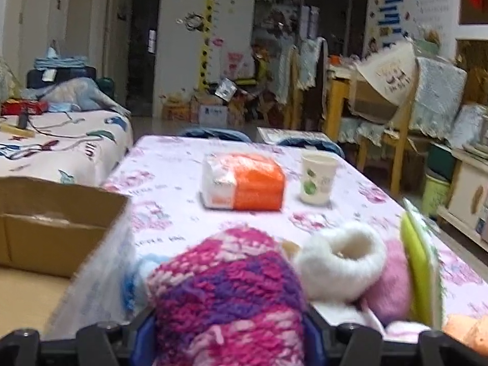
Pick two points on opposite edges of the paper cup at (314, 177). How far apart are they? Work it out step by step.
Physical size ≈ 5.3 cm
Opposite edges: (300, 177), (334, 177)
Size in pixels = 334 - 300 = 34 px
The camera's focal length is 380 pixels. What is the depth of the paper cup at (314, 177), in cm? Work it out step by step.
Depth = focal length · physical size / size in pixels = 380 · 5.3 / 34 = 59.2 cm
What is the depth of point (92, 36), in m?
3.25
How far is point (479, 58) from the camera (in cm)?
158.8
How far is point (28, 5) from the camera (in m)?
2.13
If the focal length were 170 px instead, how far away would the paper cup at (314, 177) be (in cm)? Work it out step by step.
Depth = focal length · physical size / size in pixels = 170 · 5.3 / 34 = 26.5 cm
